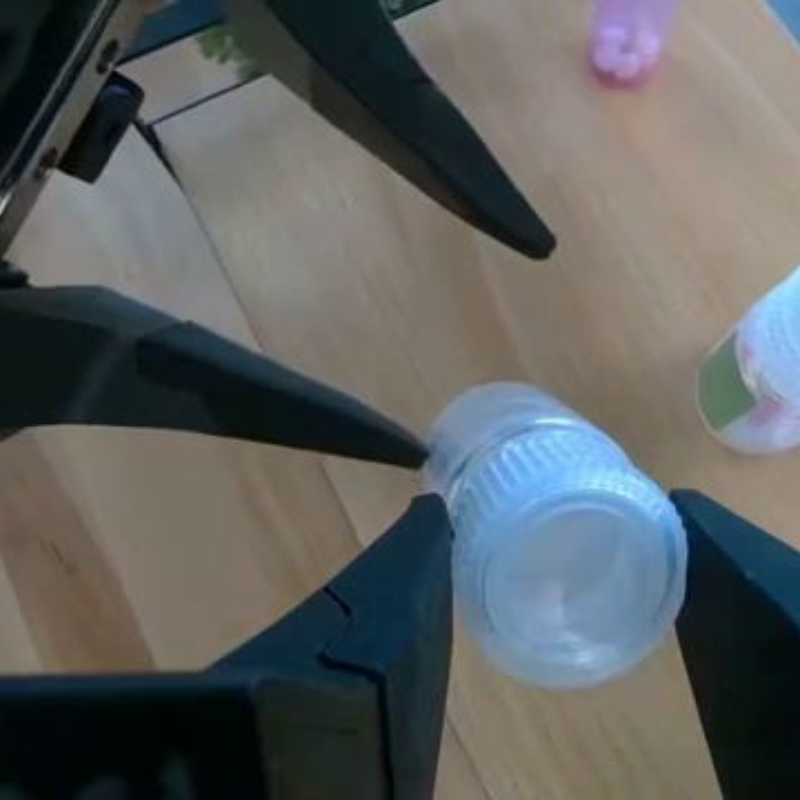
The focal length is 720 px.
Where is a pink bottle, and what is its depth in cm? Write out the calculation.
Location: (627, 45)
Opposite edges: (592, 43), (663, 43)
Span in the image = 663 - 592 = 71 px
Physical span ~ 3.5 cm
Depth = focal length * physical span / span in the image = 720 * 3.5 / 71 = 35.5 cm
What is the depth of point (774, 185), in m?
0.379
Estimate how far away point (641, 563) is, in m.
0.093
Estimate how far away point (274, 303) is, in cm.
35.8
